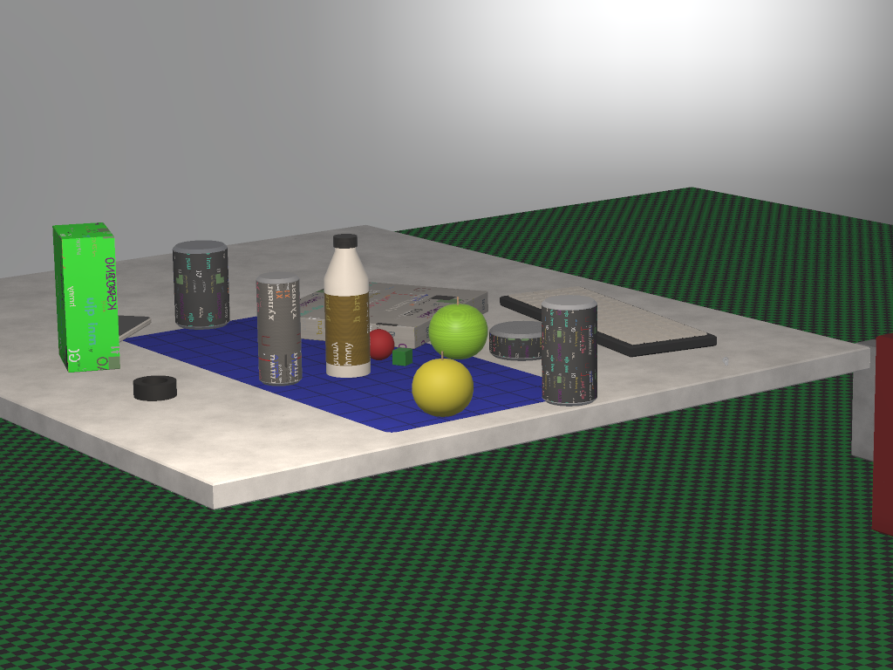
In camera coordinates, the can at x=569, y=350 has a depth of 9.9 feet.
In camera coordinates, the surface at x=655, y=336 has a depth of 10.8 feet.
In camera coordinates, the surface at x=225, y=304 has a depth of 11.4 feet.
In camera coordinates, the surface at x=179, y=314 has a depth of 11.4 feet.
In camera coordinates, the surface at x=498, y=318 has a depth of 11.5 feet.
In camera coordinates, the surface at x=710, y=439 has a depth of 19.8 feet.
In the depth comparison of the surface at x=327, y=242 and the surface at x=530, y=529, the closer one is the surface at x=327, y=242.
